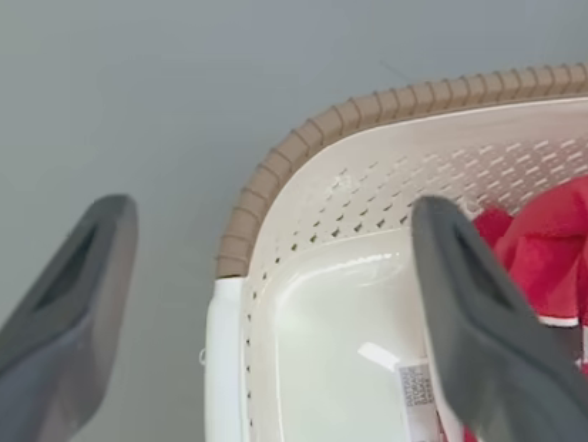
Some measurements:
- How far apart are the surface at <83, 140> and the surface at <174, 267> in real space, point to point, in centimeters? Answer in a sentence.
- Measured point to point, the surface at <83, 140> and the surface at <174, 267> are 8cm apart.
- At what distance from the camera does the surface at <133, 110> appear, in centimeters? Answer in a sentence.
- In camera coordinates, the surface at <133, 110> has a depth of 36cm.
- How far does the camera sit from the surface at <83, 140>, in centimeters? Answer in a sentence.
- The camera depth at the surface at <83, 140> is 36cm.
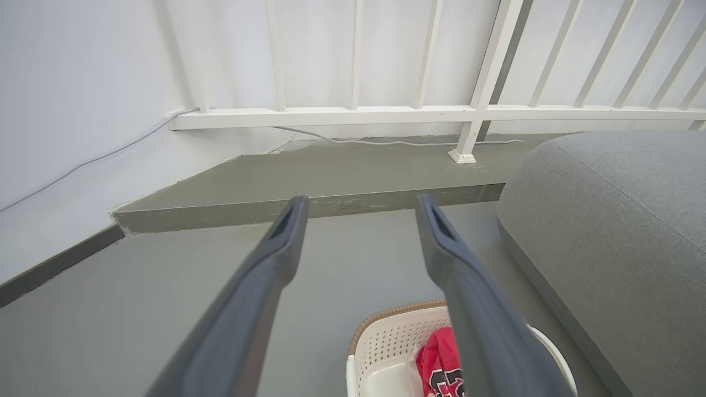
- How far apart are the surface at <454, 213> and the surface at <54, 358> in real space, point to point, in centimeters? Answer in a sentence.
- Measured point to point, the surface at <454, 213> and the surface at <54, 358> are 95cm apart.
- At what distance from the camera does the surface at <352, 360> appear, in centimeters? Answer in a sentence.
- In camera coordinates, the surface at <352, 360> has a depth of 35cm.
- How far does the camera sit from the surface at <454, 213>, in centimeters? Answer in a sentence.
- The camera depth at the surface at <454, 213> is 80cm.
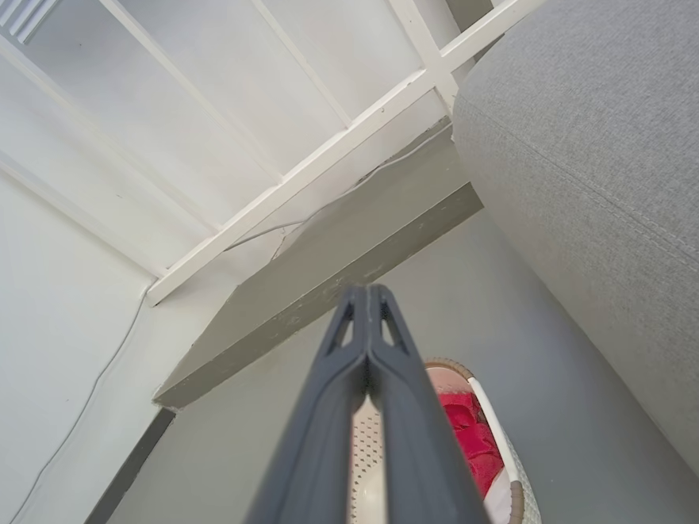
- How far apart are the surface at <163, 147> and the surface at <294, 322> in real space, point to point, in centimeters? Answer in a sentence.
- Measured point to point, the surface at <163, 147> and the surface at <294, 322> are 56cm apart.
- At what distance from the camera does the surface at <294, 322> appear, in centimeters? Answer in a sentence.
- In camera coordinates, the surface at <294, 322> has a depth of 90cm.
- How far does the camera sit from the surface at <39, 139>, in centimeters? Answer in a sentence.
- The camera depth at the surface at <39, 139> is 81cm.
